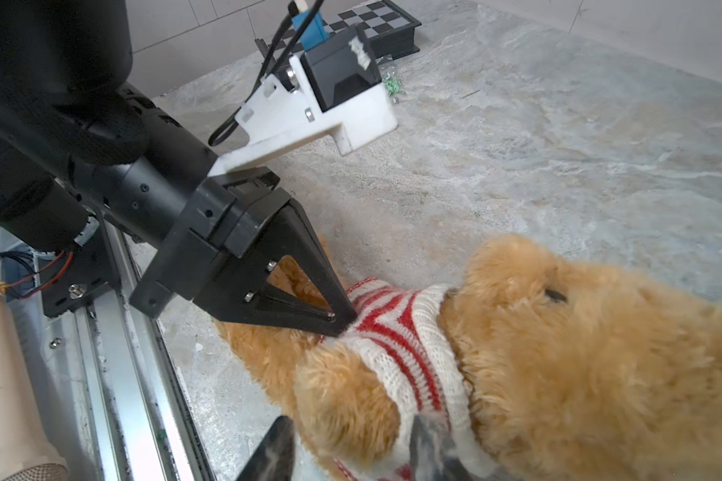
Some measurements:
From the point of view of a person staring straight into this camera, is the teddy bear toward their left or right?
left
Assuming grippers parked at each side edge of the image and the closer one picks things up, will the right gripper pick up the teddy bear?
yes
